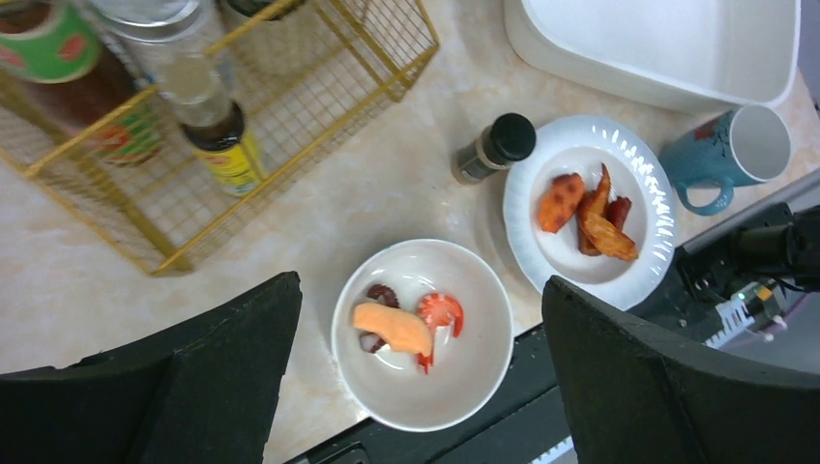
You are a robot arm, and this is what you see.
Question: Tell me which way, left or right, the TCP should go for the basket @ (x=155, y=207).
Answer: That's left.

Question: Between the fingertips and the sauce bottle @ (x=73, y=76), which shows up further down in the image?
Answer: The fingertips are further down in the image.

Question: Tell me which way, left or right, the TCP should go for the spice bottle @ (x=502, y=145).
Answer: That's right.

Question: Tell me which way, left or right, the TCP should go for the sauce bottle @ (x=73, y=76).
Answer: That's left.

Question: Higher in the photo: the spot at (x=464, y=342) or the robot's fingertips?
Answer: In the photo, the robot's fingertips appear higher than the spot at (x=464, y=342).

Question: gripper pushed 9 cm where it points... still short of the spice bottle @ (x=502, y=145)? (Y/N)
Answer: Y

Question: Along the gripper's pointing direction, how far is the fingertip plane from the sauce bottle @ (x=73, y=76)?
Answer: Approximately 111 mm.

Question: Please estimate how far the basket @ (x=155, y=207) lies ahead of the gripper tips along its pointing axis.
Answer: 166 mm.

